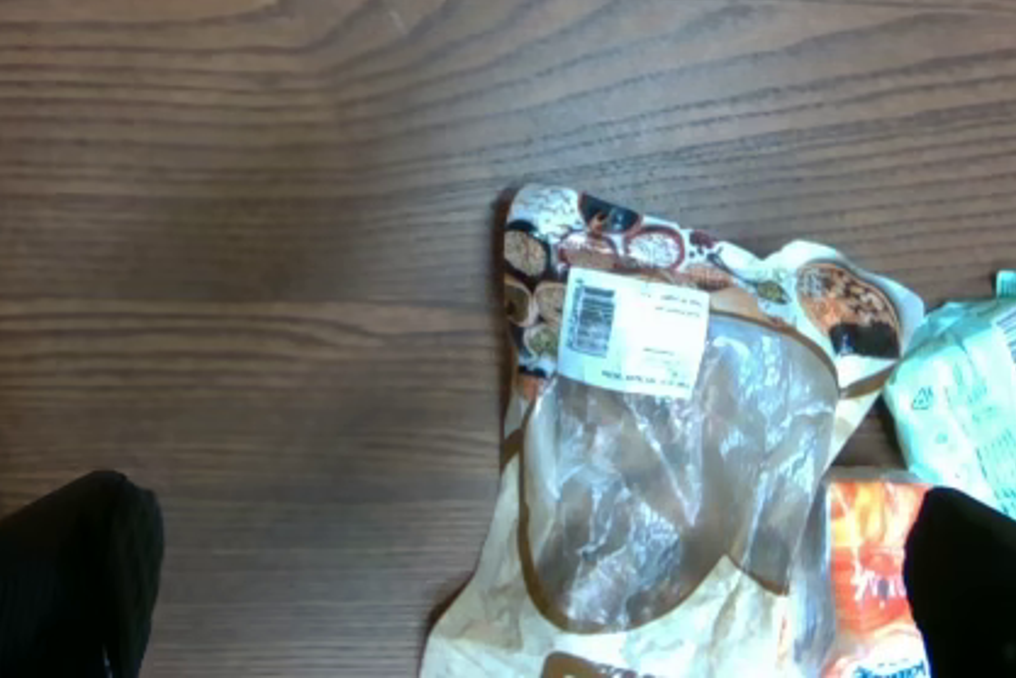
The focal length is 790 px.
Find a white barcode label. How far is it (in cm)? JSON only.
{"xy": [634, 323], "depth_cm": 27.0}
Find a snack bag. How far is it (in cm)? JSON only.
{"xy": [1002, 430], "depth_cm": 31.3}
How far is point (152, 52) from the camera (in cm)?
29.6
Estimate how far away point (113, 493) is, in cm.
9.1
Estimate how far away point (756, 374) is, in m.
0.271
